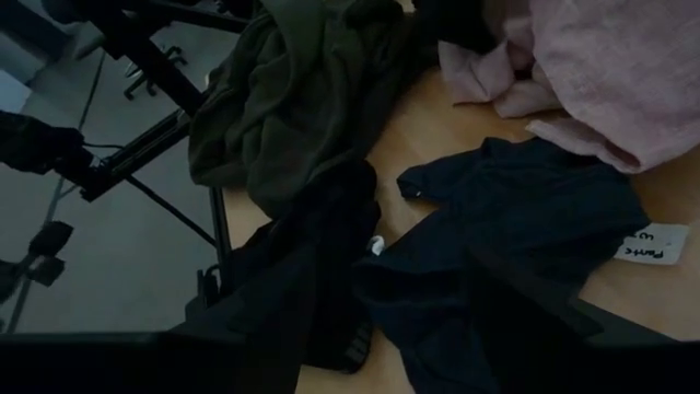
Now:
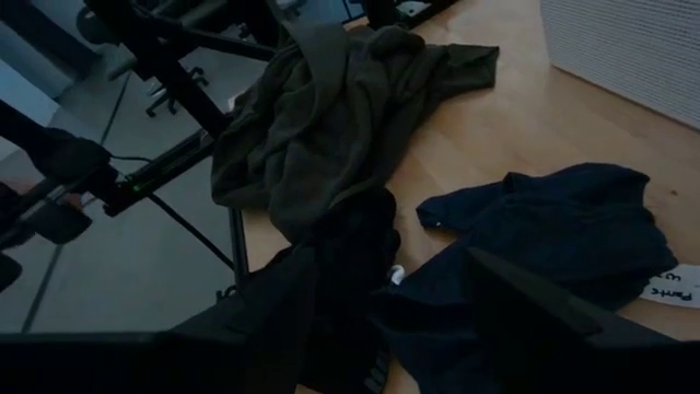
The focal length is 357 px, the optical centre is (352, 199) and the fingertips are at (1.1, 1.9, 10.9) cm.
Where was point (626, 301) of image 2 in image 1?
[601, 261]
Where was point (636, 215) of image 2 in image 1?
[610, 175]
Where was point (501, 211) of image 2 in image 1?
[478, 178]
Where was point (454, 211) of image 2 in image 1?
[433, 180]
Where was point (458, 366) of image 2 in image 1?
[439, 332]
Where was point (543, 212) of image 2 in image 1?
[518, 177]
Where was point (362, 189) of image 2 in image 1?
[340, 162]
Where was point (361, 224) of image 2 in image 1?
[341, 197]
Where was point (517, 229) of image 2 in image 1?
[494, 195]
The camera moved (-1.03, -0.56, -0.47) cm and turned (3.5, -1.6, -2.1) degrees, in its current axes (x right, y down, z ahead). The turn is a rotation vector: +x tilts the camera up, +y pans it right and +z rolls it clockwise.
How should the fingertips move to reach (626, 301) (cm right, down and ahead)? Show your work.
Match in image 1: (601, 261)
Lens distortion: small
With the camera's turn undone = (601, 261) rotated by (-3.5, 1.6, 2.1) degrees = (617, 295)
Shift in x = 617 − 626 = -9 px, too small to triangulate
Estimated depth ≈ 24.3 cm
Right of the camera ≈ 18.9 cm
Down from the camera ≈ 7.1 cm
From the fingertips = (right, down, depth) − fingertips = (18.9, 7.1, 24.3) − (1.1, 1.9, 10.9) = (17.8, 5.2, 13.4) cm
Is that point where the fingertips would close? no
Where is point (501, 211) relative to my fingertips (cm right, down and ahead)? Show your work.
Match in image 1: (478, 178)
Lens distortion: small
With the camera's turn undone = (478, 178) rotated by (-3.5, 1.6, 2.1) degrees = (489, 205)
Shift in x = 489 − 501 = -12 px
Pixels from centre = 489 − 352 = 137 px
Depth = (focal length × move right − pixels from centre × move ahead) ÷ shift = (357 × (-1.03) − 137 × (-0.47)) ÷ (-12) = (-367.71 − (-64.39)) ÷ (-12) = -303.32 ÷ (-12) = 25.3 cm
Right of the camera = (x − centre x) × depth ÷ focal length = (501 − 352) × 25.3 ÷ 357 = 10.6 cm
Down from the camera = (y − centre y) × depth ÷ focal length = (211 − 199) × 25.3 ÷ 357 = 0.9 cm
From the fingertips = (right, down, depth) − fingertips = (10.6, 0.9, 25.3) − (1.1, 1.9, 10.9) = (9.5, -1.0, 14.4) cm
Is that point where the fingertips would close? no
